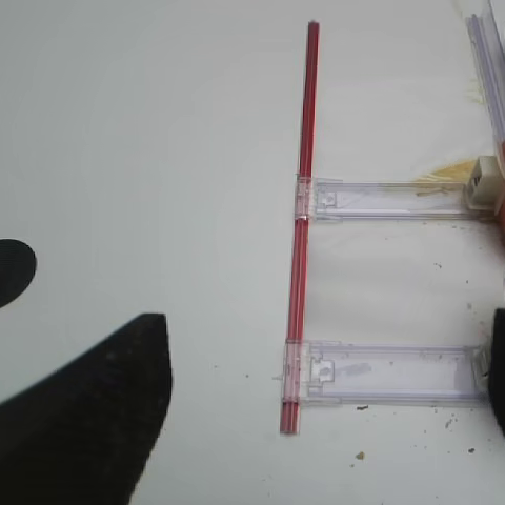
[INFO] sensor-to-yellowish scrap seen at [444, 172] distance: 0.420 meters.
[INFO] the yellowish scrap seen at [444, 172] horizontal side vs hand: Right.
